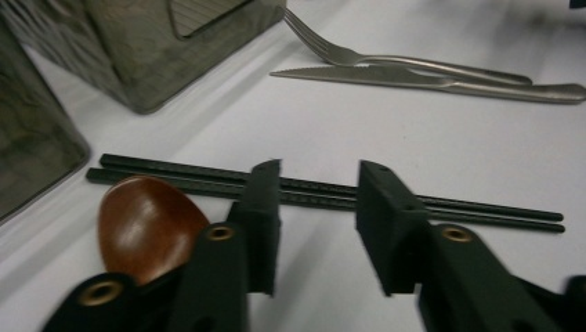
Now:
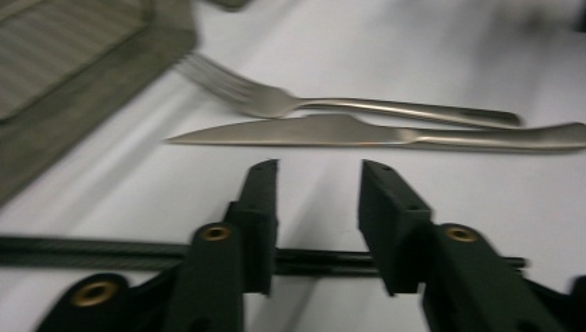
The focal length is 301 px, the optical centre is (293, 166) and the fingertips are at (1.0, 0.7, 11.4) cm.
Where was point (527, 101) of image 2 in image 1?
[535, 69]
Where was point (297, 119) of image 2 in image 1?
[362, 68]
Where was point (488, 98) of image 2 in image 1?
[504, 65]
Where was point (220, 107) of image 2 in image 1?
[310, 52]
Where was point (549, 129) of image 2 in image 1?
[553, 86]
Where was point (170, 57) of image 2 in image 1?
[269, 20]
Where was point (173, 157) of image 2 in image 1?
[276, 84]
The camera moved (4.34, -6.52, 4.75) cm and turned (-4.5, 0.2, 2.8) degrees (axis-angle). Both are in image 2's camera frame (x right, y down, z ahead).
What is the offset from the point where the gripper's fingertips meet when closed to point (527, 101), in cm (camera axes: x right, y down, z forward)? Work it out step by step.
Same point in image 1: (535, 69)
Lens distortion: small
Corrected for the turn = (535, 69) rotated by (4.5, -0.2, -2.8) degrees = (535, 30)
Parallax in y = 30 − 101 = -71 px
Pixels from centre = 30 − 166 = -136 px
Depth = (focal length × move down − pixels from centre × move ahead) / parallax = (301 × (-6.52) − (-136) × 4.75) / (-71) = (-1962.52 − (-646)) / (-71) = -1316.52 / (-71) = 18.5 cm
Right of the camera ≈ 14.6 cm
Down from the camera ≈ -4.0 cm
Offset = (right, down, depth) − fingertips = (14.6, -4.0, 18.5) − (1.0, 0.7, 11.4) = (13.6, -4.7, 7.1) cm
Between the fingers? no
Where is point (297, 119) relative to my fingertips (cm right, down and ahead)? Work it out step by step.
Same point in image 1: (362, 68)
Lens distortion: small
Corrected for the turn = (362, 68) rotated by (4.5, -0.2, -2.8) degrees = (357, 38)
Parallax in y = 38 − 119 = -81 px
Pixels from centre = 38 − 166 = -128 px
Depth = (focal length × move down − pixels from centre × move ahead) / parallax = (301 × (-6.52) − (-128) × 4.75) / (-81) = (-1962.52 − (-608)) / (-81) = -1354.52 / (-81) = 16.7 cm
Right of the camera = (x − centre x) × depth / focal length = (297 − 293) × 16.7 / 301 = 0.2 cm
Down from the camera = (y − centre y) × depth / focal length = (119 − 166) × 16.7 / 301 = -2.6 cm
Offset = (right, down, depth) − fingertips = (0.2, -2.6, 16.7) − (1.0, 0.7, 11.4) = (-0.8, -3.3, 5.3) cm
Between the fingers? no
